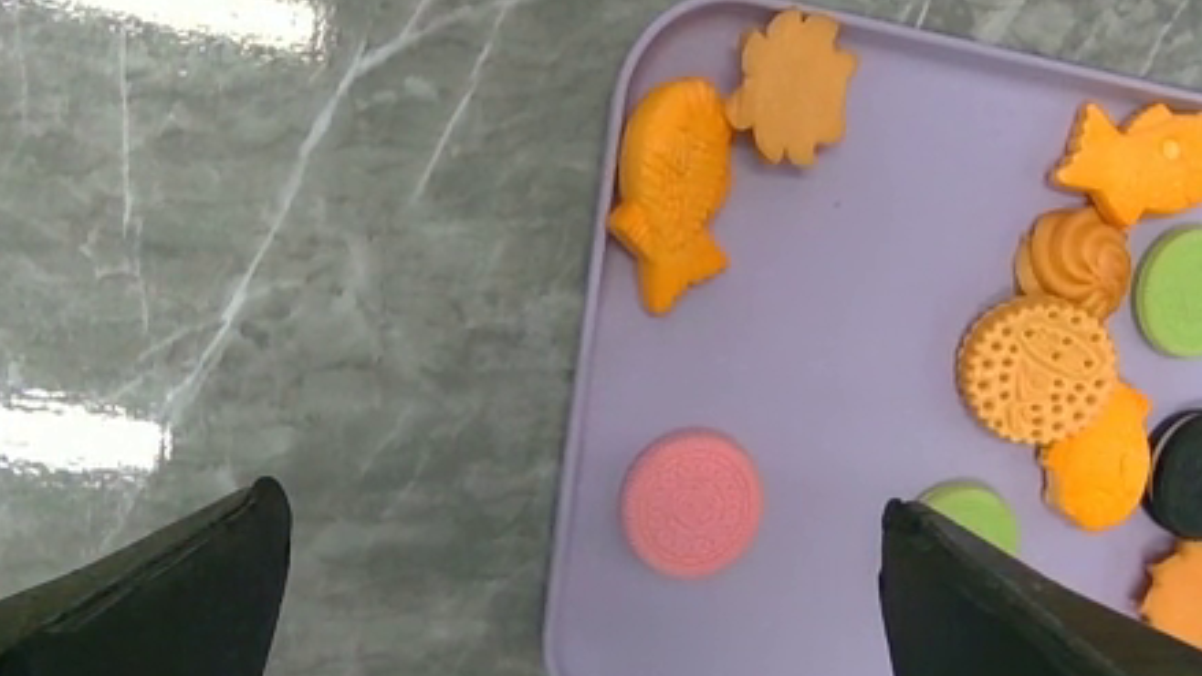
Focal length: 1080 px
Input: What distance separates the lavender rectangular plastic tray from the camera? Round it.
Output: 33 centimetres
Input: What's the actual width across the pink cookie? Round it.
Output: 4 centimetres
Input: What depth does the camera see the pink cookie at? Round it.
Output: 32 centimetres
